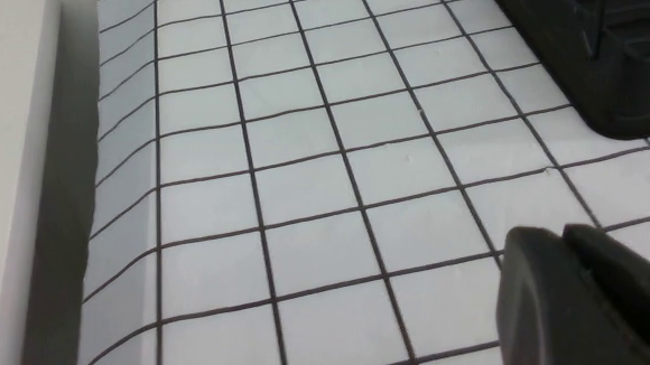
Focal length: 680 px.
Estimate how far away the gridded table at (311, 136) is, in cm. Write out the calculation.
Physical size ≈ 25.3 cm
Endpoints: (100, 136), (597, 136)
Apparent size = 597 − 100 = 497 px
Depth = focal length × physical size / apparent size = 680 × 25.3 / 497 = 34.6 cm
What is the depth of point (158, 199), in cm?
32.3
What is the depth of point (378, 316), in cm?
26.6
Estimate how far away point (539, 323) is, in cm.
8.8
